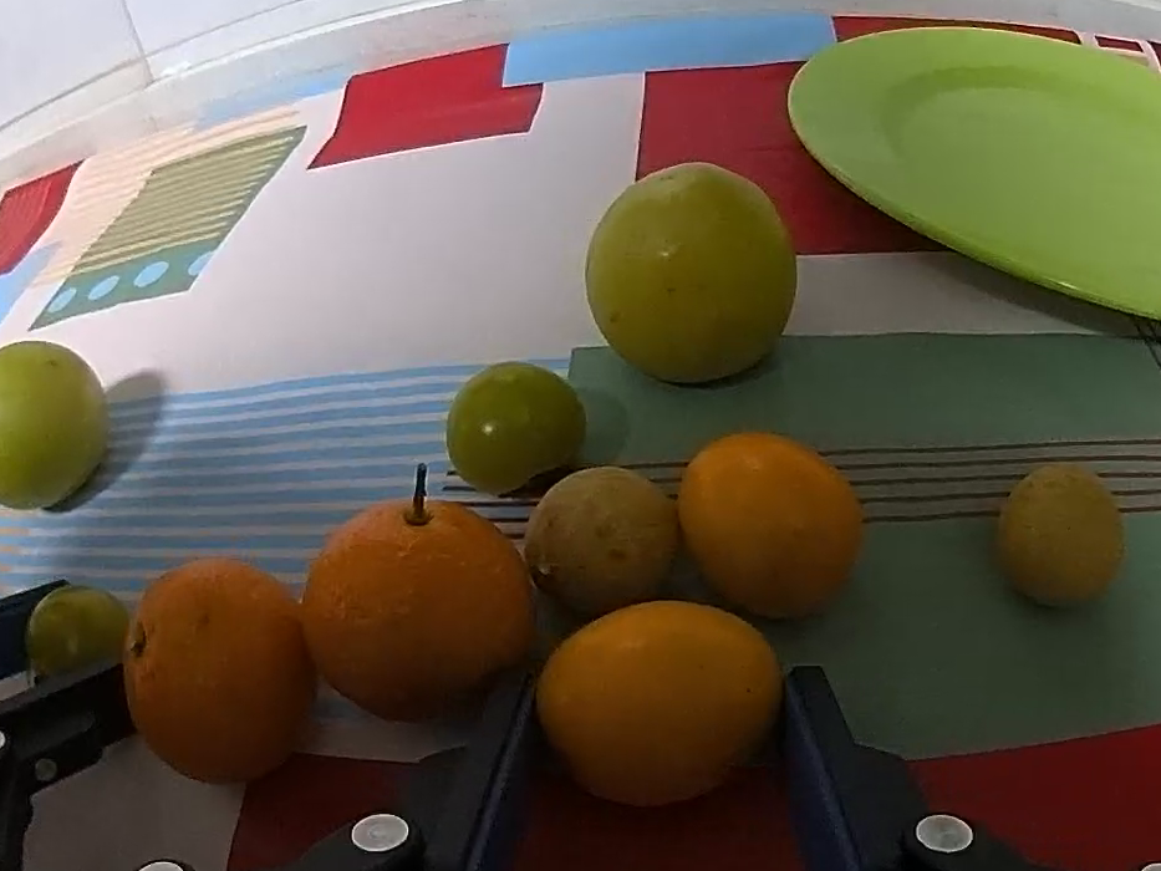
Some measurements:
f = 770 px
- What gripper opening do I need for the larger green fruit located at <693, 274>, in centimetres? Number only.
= 4.8
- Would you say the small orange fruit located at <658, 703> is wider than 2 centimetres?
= yes
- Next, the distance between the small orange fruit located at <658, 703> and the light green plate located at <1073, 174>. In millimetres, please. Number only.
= 245
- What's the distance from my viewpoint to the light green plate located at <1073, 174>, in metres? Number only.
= 0.234
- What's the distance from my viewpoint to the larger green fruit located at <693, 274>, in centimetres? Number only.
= 15.6
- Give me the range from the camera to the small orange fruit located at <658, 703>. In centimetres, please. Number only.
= 10.3
